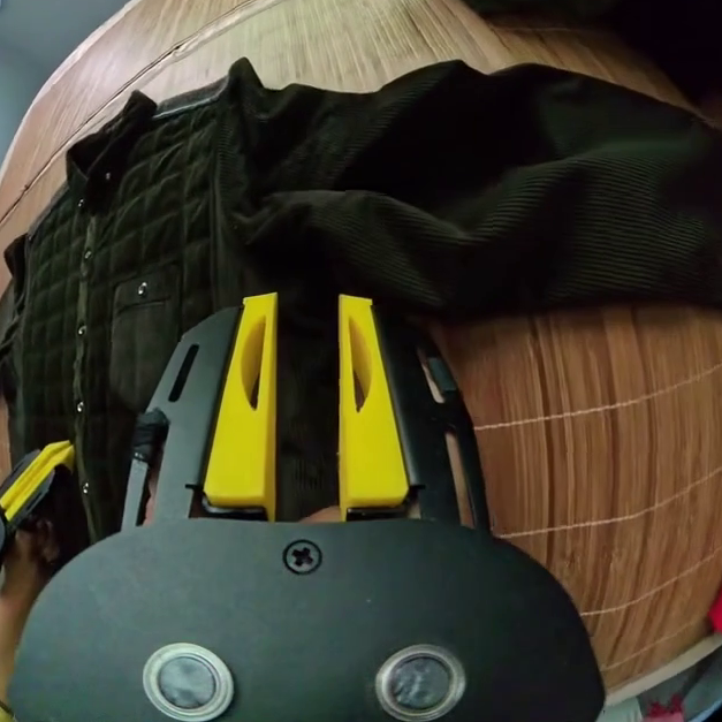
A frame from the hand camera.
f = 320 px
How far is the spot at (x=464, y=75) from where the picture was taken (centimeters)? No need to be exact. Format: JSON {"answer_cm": 14}
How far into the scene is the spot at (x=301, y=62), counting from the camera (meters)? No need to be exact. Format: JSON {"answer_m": 0.22}
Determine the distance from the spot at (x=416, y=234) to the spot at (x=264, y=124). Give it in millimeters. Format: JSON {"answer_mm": 165}
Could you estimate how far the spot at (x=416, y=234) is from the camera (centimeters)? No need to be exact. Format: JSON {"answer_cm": 16}
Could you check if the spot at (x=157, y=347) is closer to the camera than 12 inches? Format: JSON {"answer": true}
